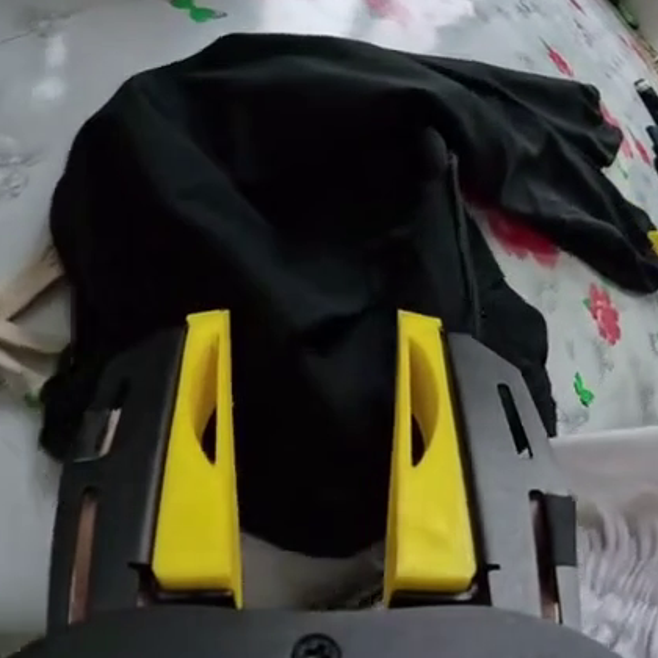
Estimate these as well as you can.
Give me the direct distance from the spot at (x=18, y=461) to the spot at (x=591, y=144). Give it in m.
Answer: ~0.769m
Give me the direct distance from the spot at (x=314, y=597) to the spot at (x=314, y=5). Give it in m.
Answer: ~0.533m
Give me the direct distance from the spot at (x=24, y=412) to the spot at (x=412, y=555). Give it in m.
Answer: ~0.210m
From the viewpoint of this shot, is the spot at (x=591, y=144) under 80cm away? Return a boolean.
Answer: True
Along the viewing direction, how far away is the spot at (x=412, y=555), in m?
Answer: ~0.065m
